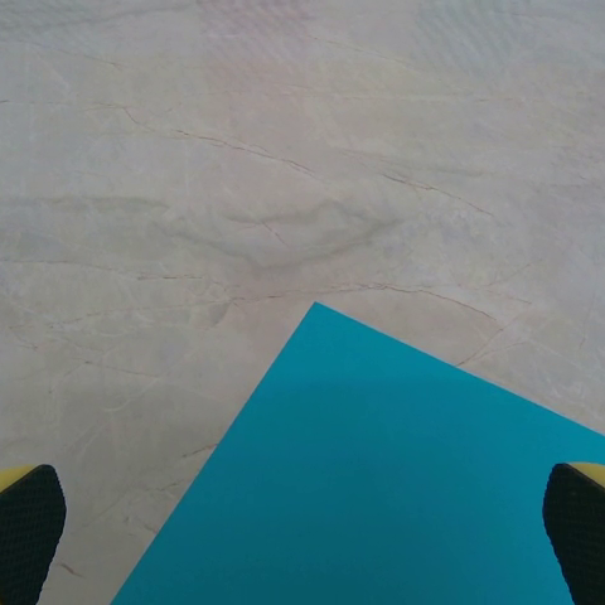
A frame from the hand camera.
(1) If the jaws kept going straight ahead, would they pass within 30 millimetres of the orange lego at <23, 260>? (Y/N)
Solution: This image doesn't seem to have an orange lego in it.
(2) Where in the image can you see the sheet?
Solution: <406, 479>
